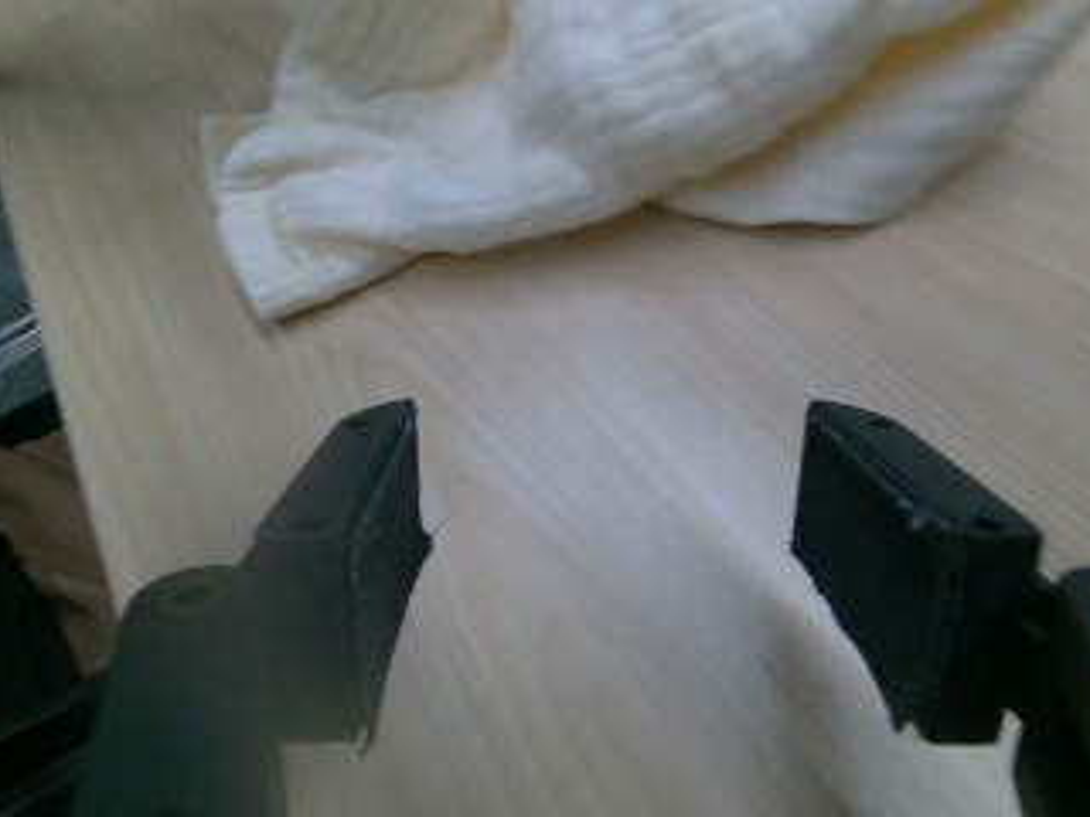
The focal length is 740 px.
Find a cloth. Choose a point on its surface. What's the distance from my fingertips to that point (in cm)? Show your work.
Where the fingertips would meet: pixel (602, 450), depth ≈ 11.2 cm
Cloth: pixel (590, 103), depth ≈ 16.3 cm
Ahead = object depth - fingertip depth = 16.3 - 11.2 = 5.1 cm
Right of the fingertips ≈ 0.2 cm
Down from the fingertips ≈ -7.4 cm
Distance = √(ahead² + right² + down²) = √(5.1² + 0.2² + (-7.4)²) = 9.0 cm
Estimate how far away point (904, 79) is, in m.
0.161
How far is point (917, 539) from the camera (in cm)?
7.0
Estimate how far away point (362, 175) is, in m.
0.209
